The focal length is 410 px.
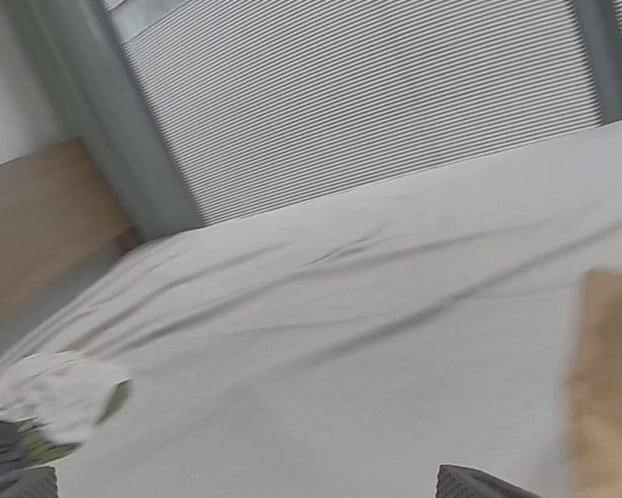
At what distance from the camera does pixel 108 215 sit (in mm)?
1359

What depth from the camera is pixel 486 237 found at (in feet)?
1.94

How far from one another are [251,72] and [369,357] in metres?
1.07

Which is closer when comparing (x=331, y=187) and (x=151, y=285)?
(x=151, y=285)

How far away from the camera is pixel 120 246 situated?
143.5 cm

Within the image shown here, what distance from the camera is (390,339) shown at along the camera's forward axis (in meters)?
0.46

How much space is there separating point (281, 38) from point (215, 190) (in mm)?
567

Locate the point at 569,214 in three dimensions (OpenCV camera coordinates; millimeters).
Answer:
(378, -51, 560)

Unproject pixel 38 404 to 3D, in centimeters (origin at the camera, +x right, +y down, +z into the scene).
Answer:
(-41.7, 24.2, 52.4)

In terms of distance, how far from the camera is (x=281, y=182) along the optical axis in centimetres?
135.3

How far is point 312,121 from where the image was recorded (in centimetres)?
124.3

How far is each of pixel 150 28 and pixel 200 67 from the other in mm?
245

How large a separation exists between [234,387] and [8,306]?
88.3cm

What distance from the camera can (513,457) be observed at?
0.891ft

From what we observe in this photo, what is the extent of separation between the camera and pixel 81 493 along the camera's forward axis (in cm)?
37.1

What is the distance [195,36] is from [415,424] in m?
1.31

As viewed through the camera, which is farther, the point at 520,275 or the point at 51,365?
the point at 51,365

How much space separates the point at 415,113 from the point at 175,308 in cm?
84.6

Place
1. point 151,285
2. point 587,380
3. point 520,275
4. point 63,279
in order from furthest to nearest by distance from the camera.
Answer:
1. point 63,279
2. point 151,285
3. point 520,275
4. point 587,380

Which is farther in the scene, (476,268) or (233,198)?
(233,198)

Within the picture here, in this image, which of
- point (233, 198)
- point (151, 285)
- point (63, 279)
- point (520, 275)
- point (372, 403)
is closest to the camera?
point (372, 403)

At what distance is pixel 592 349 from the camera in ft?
0.70

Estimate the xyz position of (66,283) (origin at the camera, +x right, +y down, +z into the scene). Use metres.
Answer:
(-0.788, 0.107, 1.181)
